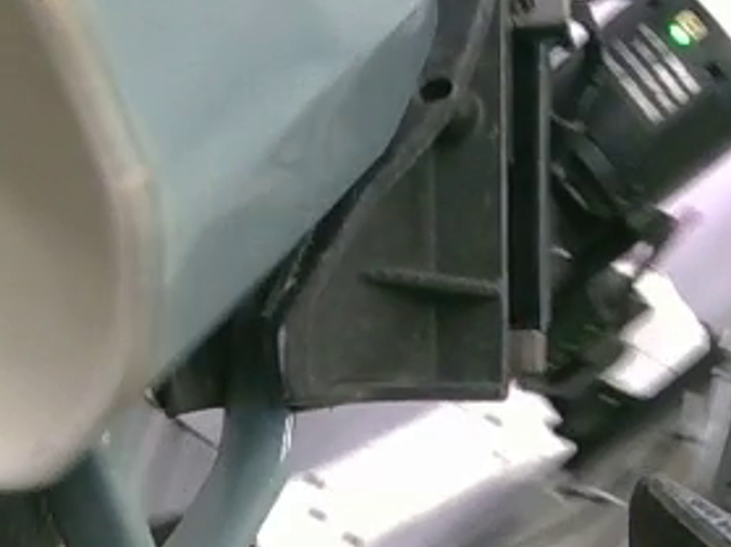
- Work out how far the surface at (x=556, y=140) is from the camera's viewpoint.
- 0.299 meters
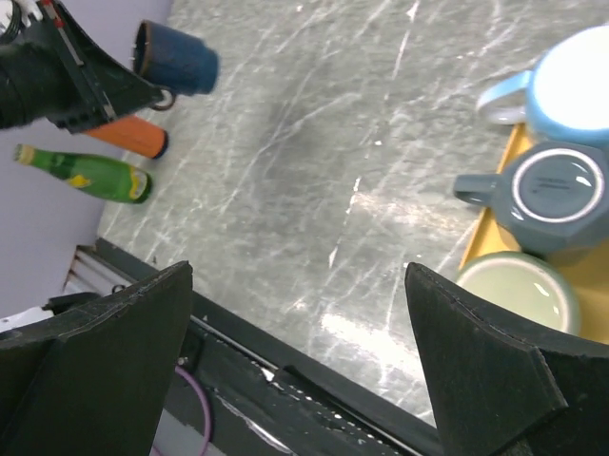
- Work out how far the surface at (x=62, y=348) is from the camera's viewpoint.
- 0.073 meters
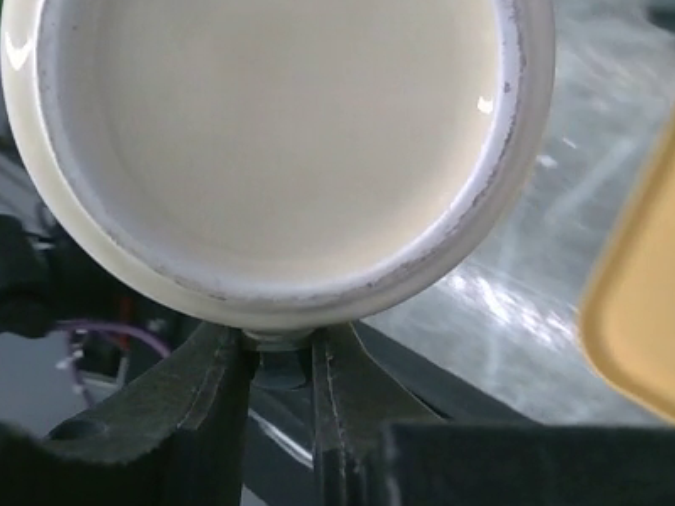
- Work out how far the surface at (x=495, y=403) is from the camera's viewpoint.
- 0.384 meters
